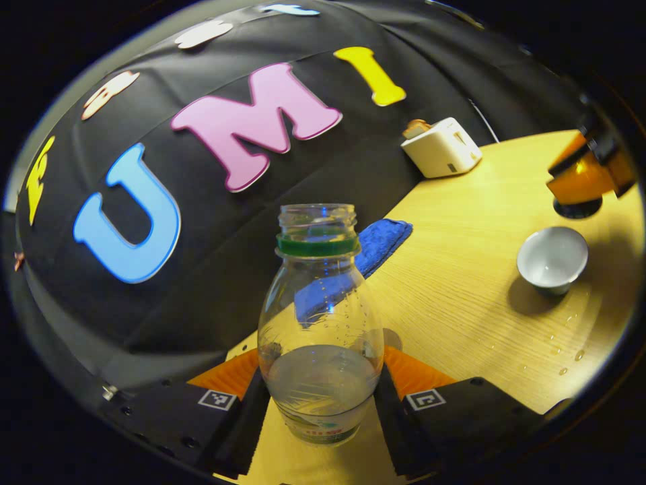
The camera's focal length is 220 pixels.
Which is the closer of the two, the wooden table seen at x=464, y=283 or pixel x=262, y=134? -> The wooden table seen at x=464, y=283
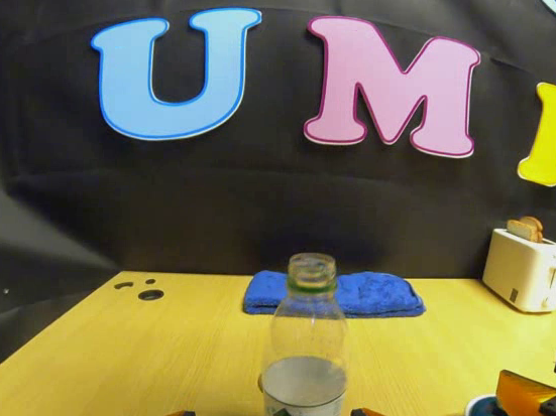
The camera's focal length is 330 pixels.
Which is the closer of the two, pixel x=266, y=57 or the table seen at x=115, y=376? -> The table seen at x=115, y=376
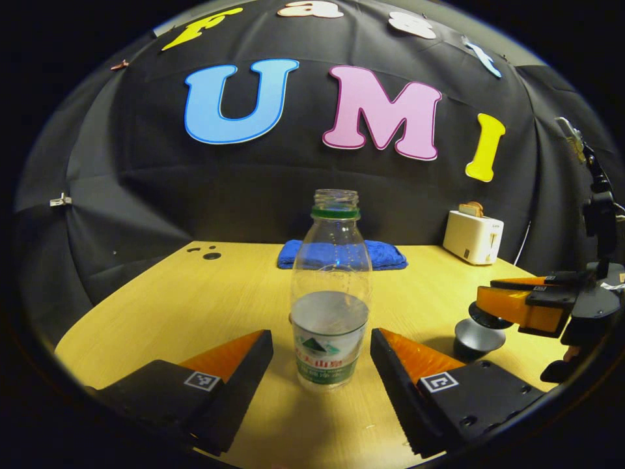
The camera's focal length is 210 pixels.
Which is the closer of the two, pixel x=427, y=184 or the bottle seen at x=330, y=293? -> The bottle seen at x=330, y=293
